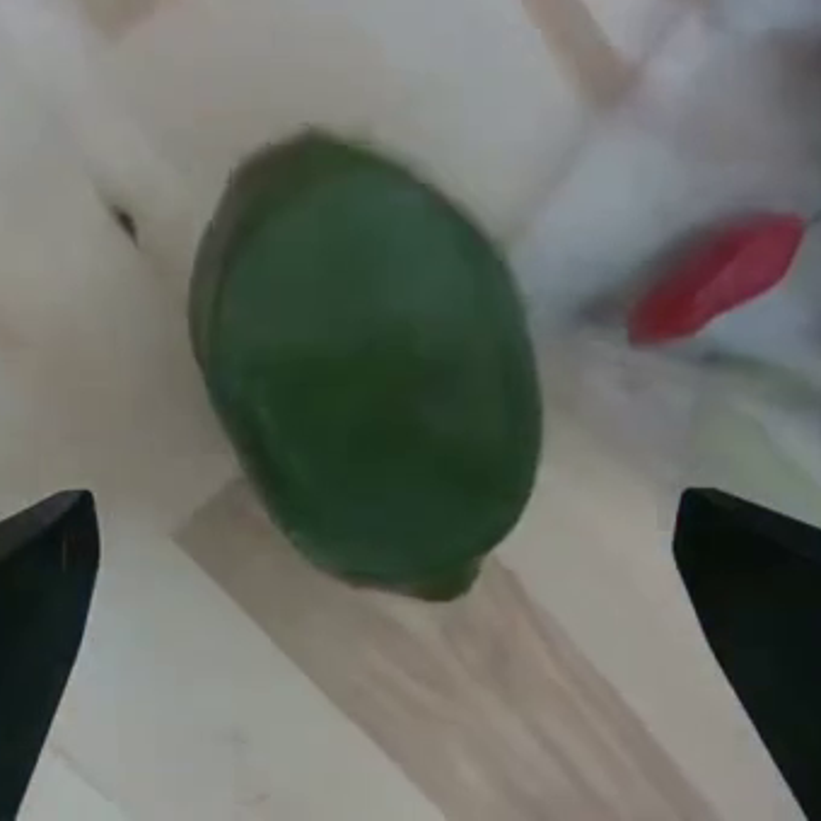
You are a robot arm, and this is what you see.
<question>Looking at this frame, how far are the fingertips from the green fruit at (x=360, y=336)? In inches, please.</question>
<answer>1.1 inches</answer>
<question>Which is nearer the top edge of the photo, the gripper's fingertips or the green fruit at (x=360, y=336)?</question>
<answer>the green fruit at (x=360, y=336)</answer>
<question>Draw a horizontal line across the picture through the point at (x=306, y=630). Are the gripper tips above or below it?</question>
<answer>above</answer>
